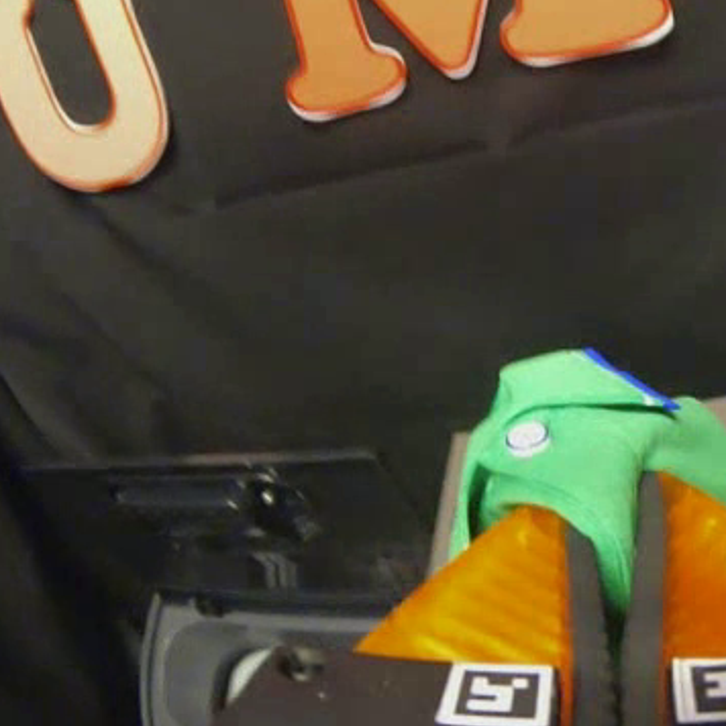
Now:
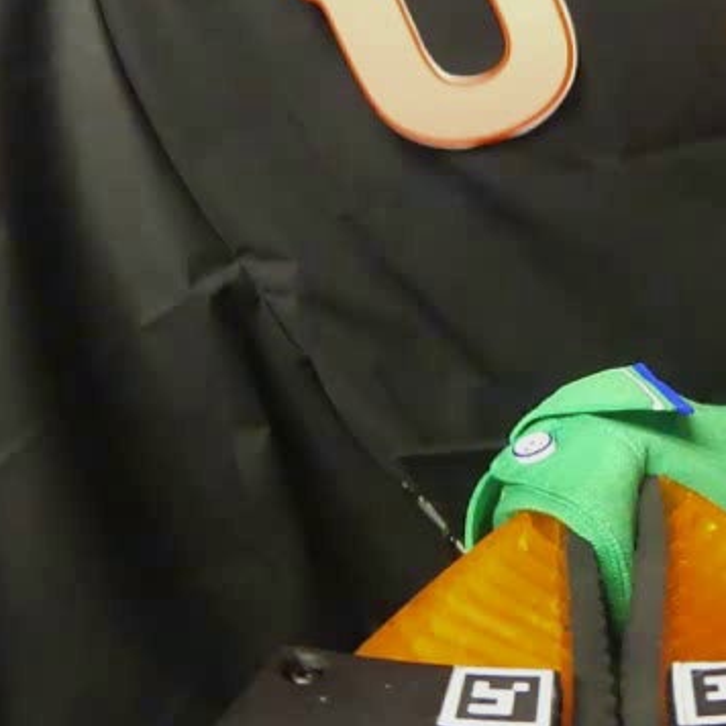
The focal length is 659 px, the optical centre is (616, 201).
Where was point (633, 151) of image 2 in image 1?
[215, 201]
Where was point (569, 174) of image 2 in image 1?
[178, 217]
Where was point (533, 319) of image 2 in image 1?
[168, 343]
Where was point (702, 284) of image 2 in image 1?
[290, 320]
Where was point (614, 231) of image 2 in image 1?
[212, 270]
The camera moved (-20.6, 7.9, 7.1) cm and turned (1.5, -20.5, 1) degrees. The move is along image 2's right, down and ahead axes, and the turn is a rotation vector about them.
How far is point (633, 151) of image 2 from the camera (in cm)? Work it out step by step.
In image 1: (215, 201)
Lens distortion: too large to triangulate
Estimated depth ≈ 65.4 cm
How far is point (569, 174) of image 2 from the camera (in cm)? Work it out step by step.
In image 1: (178, 217)
Lens distortion: too large to triangulate
Estimated depth ≈ 68.3 cm
